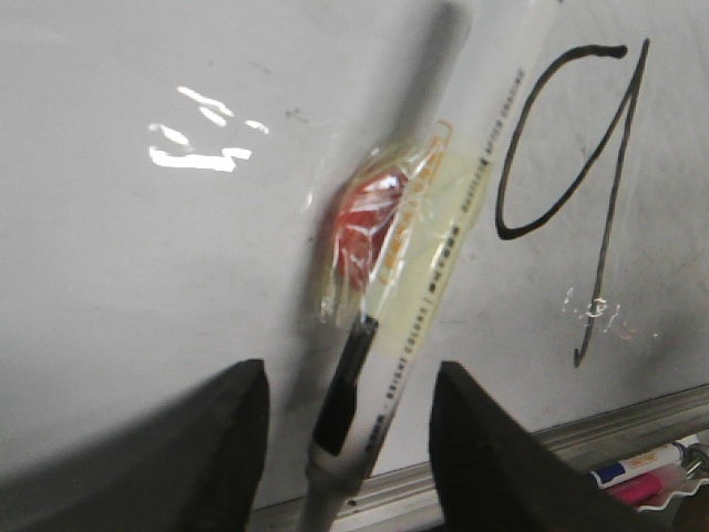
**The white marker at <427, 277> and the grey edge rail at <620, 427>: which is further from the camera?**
The grey edge rail

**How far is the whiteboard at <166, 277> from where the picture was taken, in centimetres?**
11.1 centimetres

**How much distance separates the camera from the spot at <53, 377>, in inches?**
4.2 inches

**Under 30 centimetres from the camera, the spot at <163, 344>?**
Yes

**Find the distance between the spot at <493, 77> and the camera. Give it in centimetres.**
10.8 centimetres

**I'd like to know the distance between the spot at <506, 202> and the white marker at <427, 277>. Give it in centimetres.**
5.4 centimetres

